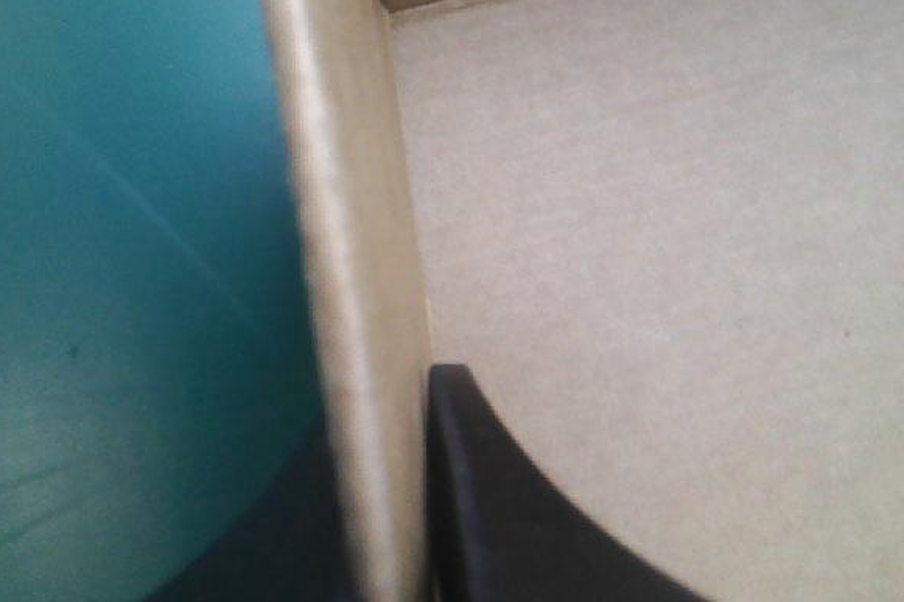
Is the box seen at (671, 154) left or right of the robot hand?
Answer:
Right.
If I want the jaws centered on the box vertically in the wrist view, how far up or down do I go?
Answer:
Up 29 mm.
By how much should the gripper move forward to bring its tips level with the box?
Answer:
48 mm.
